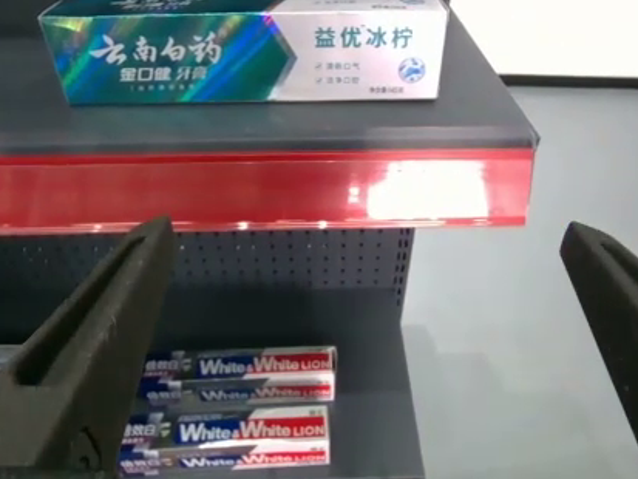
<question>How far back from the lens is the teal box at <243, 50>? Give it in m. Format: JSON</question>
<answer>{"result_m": 0.278}</answer>
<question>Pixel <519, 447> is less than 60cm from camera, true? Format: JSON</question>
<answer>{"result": false}</answer>
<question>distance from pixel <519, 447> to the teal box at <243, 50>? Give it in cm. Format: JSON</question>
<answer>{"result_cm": 134.9}</answer>
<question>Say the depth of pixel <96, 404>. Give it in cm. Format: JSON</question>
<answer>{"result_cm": 8.2}</answer>
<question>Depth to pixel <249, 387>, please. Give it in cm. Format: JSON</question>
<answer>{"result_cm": 59.7}</answer>
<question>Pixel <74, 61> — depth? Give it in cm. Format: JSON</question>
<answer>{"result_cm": 27.9}</answer>
